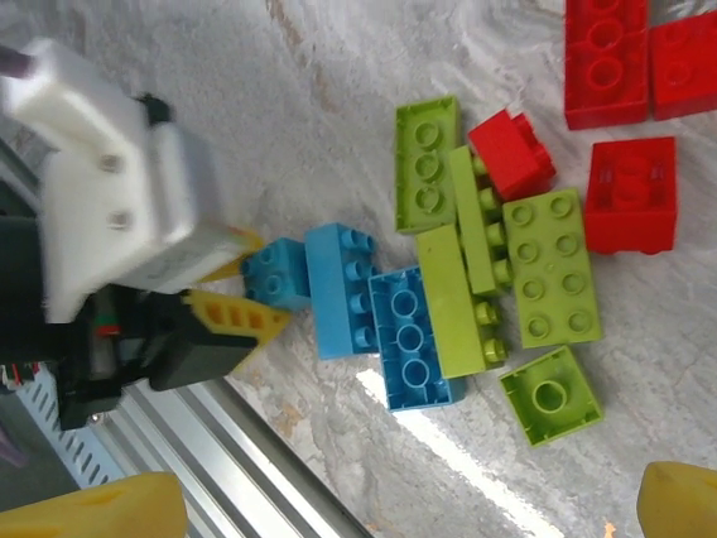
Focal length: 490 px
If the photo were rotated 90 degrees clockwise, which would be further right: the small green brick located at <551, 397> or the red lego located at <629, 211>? The red lego.
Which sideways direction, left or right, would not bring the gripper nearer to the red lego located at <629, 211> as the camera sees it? Left.
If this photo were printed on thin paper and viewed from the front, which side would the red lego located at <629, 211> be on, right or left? Right.
